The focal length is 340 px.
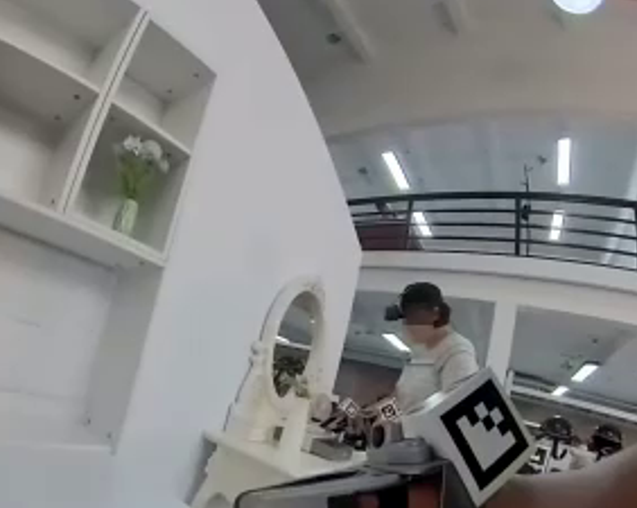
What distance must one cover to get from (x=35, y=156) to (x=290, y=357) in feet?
5.103

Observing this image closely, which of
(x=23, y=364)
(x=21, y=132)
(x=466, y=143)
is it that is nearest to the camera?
(x=23, y=364)

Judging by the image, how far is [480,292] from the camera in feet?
12.477

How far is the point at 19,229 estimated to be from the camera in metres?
0.635

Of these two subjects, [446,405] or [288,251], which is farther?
[288,251]

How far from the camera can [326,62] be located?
5621 mm

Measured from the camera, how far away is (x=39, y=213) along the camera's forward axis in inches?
21.64

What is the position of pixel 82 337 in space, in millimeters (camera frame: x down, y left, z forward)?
(210, 652, 785)

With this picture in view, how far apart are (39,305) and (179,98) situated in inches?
32.05

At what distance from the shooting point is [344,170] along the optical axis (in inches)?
229.61

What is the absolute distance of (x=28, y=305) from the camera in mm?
658

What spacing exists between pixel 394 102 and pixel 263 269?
4424mm

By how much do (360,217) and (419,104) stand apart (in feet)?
5.776

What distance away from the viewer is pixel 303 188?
1.952 m

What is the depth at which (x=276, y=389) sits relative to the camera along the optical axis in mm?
1573

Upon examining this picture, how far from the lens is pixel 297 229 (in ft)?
6.129

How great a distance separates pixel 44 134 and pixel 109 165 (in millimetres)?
208

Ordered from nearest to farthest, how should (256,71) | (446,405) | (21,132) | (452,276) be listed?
(446,405) < (21,132) < (256,71) < (452,276)

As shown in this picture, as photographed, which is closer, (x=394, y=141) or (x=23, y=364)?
(x=23, y=364)

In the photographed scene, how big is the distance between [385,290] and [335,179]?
2.168 meters

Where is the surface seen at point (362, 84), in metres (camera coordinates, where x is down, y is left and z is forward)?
(-2.518, -0.754, 5.438)

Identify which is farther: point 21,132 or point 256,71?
point 256,71

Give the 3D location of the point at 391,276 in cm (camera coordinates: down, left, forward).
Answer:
(24.4, -85.1, 424.6)
